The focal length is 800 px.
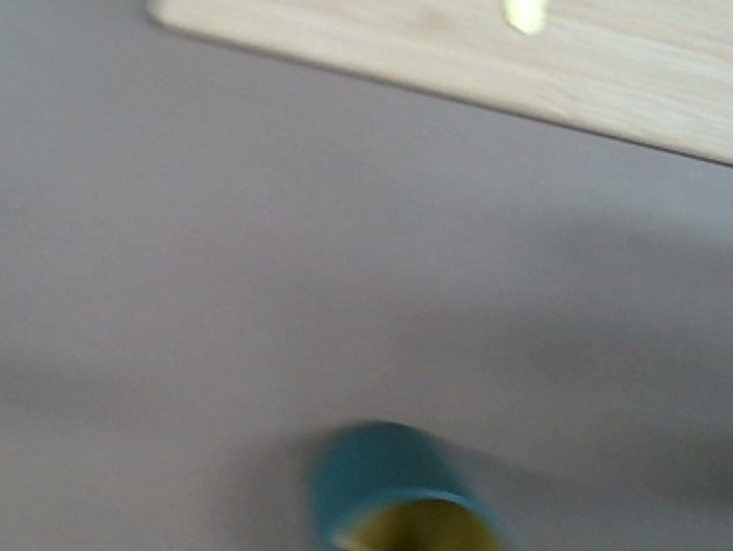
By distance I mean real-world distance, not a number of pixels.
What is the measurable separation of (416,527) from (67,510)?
7.13 inches

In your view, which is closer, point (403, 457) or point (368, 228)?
point (403, 457)

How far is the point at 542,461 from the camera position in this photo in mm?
423

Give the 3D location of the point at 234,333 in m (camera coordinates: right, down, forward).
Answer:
(-0.066, 0.029, 0.393)

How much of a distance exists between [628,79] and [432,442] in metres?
0.194

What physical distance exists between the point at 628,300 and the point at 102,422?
0.892 ft

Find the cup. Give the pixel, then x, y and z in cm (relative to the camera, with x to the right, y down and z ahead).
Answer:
(409, 547), at (2.2, 13.8, 39.9)

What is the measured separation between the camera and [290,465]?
40.6 cm

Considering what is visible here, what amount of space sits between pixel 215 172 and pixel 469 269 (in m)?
0.132

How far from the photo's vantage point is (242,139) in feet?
1.256

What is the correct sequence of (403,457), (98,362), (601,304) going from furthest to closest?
(601,304), (98,362), (403,457)

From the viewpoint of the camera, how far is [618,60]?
1.272 ft

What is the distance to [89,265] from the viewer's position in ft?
1.247

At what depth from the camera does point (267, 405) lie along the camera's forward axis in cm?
40.1

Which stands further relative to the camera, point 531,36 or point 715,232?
point 715,232

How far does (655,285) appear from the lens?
1.370ft

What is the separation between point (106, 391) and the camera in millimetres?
389

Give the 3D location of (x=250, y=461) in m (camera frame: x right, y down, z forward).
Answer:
(-0.060, 0.096, 0.403)
